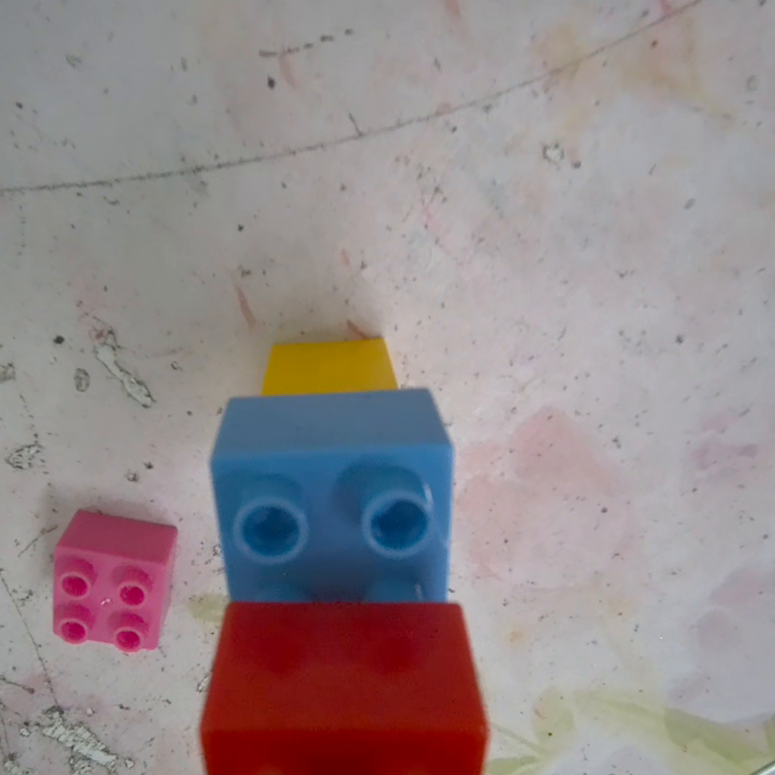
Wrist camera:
Query: Between the pink brick at [114, 554] and the light blue brick at [327, 468], which is further from where the shot was taken?
Result: The pink brick.
Query: I'd like to know the width of the pink brick at [114, 554].
Result: 3.2 centimetres.
Query: Can you measure the pink brick at [114, 554] to the light blue brick at [327, 468]?
Result: 11.7 centimetres.
